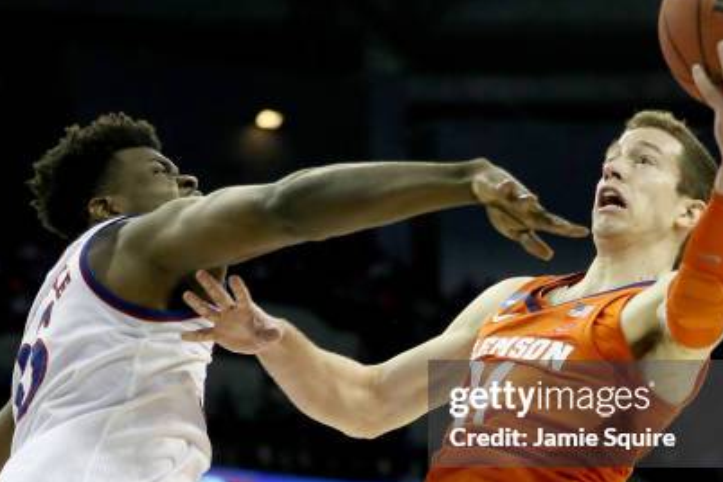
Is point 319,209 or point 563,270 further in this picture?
point 563,270

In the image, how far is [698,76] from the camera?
3167 millimetres

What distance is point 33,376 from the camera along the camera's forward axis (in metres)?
3.52

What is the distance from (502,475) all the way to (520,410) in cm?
17

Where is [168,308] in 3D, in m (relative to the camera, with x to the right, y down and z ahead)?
(-0.45, 0.16, 3.43)

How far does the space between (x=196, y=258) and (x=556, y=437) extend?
101 cm

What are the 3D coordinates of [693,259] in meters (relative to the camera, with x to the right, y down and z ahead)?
(0.74, 0.04, 3.29)

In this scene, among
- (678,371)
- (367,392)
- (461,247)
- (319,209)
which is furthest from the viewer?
(461,247)

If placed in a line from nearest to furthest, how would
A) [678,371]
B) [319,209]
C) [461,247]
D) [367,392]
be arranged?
[319,209] < [678,371] < [367,392] < [461,247]

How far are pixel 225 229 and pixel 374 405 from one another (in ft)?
4.16

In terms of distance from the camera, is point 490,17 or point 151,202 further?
point 490,17

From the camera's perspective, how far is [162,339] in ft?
11.3

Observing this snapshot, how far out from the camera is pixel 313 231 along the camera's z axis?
3.06 metres

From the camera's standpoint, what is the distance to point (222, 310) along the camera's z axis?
350 centimetres

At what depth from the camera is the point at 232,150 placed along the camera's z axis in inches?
715

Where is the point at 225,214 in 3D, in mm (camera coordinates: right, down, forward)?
(-294, -56, 3172)

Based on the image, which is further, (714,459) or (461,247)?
(461,247)

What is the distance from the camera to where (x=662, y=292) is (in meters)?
3.60

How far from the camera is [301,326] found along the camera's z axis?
51.8ft

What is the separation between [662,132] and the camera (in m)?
4.15

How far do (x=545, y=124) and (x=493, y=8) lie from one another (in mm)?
1584

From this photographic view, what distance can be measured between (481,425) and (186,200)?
96 centimetres

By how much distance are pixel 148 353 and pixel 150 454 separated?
0.78 feet
